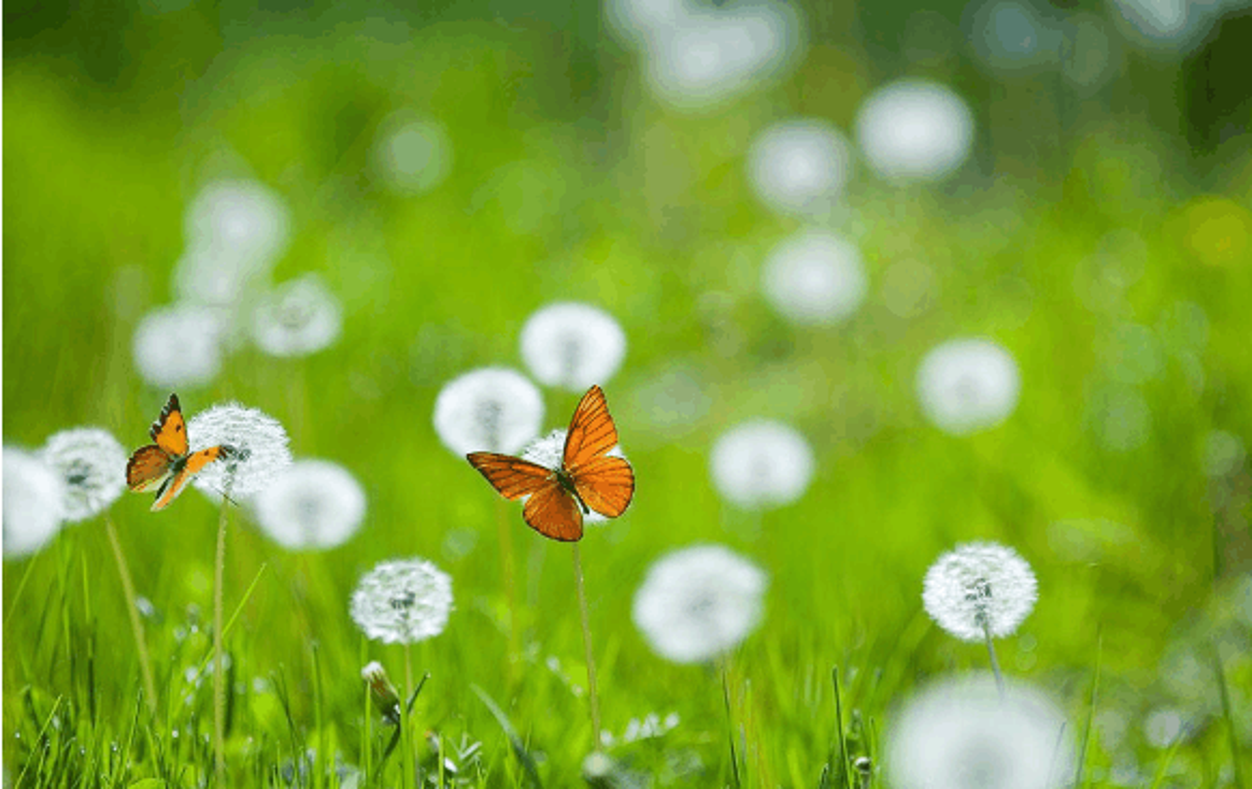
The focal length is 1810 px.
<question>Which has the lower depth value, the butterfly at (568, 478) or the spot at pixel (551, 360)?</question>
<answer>the butterfly at (568, 478)</answer>
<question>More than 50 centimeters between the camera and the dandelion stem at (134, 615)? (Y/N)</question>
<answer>Y</answer>
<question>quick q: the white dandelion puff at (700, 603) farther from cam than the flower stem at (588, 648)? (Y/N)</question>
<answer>Y</answer>
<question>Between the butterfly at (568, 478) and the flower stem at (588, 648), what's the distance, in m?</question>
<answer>0.054 meters</answer>
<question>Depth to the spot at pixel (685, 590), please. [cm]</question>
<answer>69.9 centimeters</answer>
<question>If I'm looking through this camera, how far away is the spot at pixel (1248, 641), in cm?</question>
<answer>85.3 centimeters</answer>
